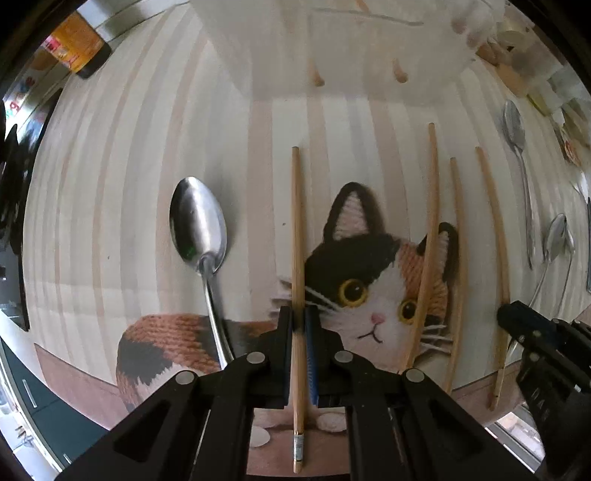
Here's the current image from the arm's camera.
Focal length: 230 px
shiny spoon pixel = x=199, y=226
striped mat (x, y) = x=144, y=155
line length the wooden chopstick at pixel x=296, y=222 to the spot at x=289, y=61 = 0.127 m
